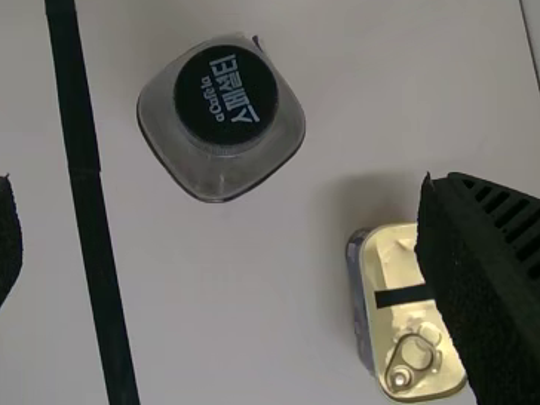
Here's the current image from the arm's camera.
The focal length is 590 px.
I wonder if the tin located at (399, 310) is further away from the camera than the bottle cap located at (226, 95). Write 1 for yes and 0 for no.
1

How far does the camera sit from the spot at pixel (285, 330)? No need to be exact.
38cm

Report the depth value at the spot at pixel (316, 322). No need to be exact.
38cm

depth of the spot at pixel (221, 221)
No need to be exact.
37cm

